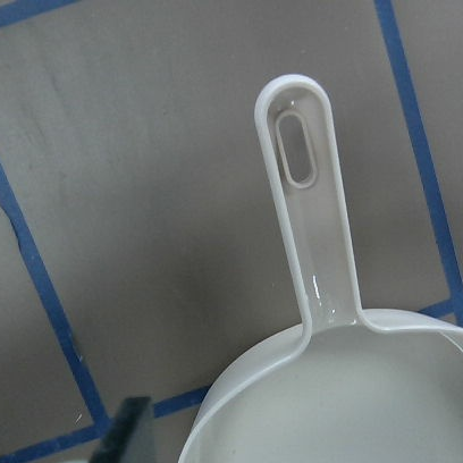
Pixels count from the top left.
distance gripper fingertips→the dustpan handle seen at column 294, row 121? 193 millimeters
